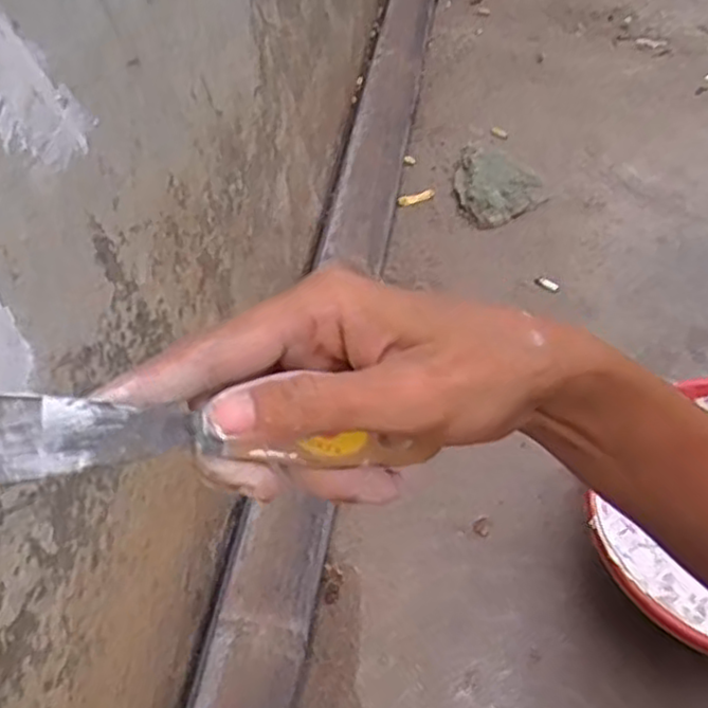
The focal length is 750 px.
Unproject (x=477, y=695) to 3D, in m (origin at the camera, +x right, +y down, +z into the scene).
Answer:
(0.107, 0.295, 0.652)

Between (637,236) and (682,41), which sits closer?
(637,236)

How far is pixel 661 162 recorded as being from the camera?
1.032m

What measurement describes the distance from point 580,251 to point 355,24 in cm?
46.6

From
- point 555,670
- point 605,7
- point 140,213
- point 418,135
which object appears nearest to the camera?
point 140,213

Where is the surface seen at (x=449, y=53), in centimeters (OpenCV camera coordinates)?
(16.5, -52.0, 129.3)

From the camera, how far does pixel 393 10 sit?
1266mm

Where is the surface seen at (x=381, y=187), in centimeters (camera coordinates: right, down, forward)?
(3.7, -22.3, 101.0)

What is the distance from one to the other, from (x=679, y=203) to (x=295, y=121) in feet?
1.753

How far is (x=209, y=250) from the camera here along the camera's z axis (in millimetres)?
625

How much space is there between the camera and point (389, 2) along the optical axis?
4.187ft

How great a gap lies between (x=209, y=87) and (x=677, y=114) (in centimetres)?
80.6

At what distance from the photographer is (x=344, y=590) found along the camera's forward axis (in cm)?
72.8

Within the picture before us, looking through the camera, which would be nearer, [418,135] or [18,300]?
[18,300]

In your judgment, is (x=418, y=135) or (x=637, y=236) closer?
(x=637, y=236)

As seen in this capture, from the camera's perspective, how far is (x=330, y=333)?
0.232 m

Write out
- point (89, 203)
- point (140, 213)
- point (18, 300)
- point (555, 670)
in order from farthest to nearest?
point (555, 670) → point (140, 213) → point (89, 203) → point (18, 300)

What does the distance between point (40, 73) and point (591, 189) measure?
2.608ft

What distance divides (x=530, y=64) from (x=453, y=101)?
6.65 inches

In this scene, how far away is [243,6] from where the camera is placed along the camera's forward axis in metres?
0.666

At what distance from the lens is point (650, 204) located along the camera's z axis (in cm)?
100.5

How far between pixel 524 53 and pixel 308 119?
578 mm

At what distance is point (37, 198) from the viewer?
1.313 ft
